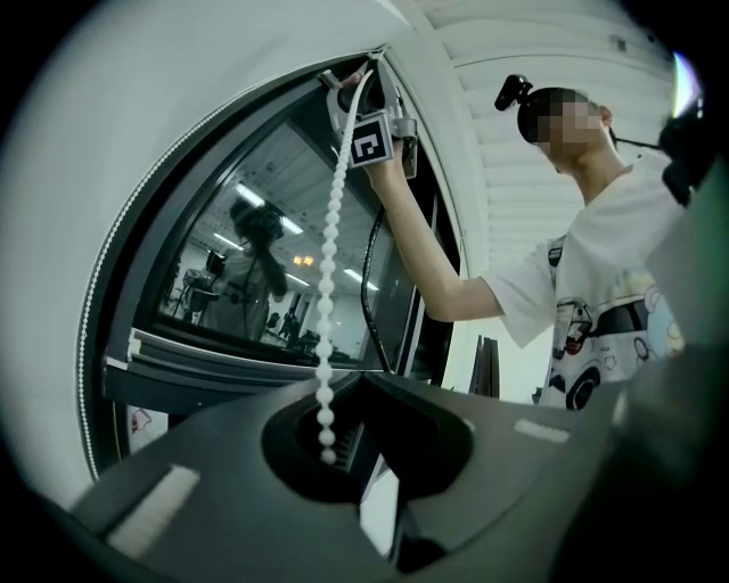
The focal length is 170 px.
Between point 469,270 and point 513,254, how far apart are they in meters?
0.675

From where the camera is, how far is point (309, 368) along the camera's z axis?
0.311 m

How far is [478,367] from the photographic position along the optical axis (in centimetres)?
236.5

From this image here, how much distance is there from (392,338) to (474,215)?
1.531 metres

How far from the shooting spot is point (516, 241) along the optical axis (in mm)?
1725

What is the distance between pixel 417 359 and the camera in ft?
4.677

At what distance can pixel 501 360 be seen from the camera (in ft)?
7.413

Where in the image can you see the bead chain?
(328,264)

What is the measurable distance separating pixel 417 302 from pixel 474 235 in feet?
4.939

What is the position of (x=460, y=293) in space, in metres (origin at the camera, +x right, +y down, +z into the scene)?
(0.181, 0.007, 0.291)

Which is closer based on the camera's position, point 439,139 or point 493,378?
point 439,139

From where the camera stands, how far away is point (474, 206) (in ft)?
4.324

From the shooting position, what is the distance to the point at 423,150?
0.937m

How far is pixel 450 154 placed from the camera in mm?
925

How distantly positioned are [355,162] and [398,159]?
7.7 cm

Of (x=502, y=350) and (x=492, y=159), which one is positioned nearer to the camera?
(x=492, y=159)

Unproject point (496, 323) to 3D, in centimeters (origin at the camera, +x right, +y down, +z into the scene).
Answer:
(243.5, 62.7, 264.8)

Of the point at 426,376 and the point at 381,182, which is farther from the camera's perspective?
the point at 426,376
